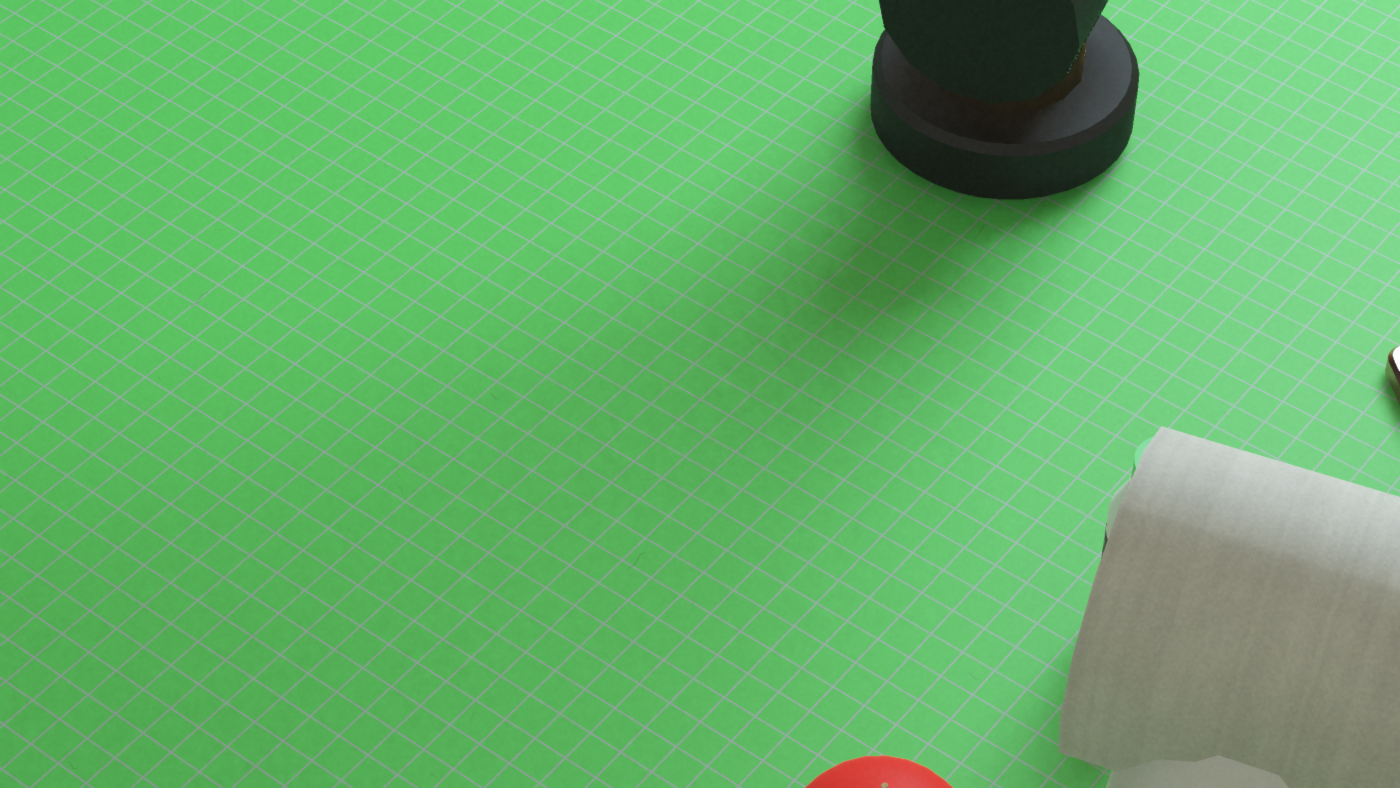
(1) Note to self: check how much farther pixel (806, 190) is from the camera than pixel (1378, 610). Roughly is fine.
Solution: around 90 centimetres
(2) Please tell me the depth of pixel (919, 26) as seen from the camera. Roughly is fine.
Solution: around 137 centimetres
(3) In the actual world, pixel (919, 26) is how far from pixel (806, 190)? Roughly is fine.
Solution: around 10 centimetres
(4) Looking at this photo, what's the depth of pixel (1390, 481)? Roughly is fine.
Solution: around 129 centimetres
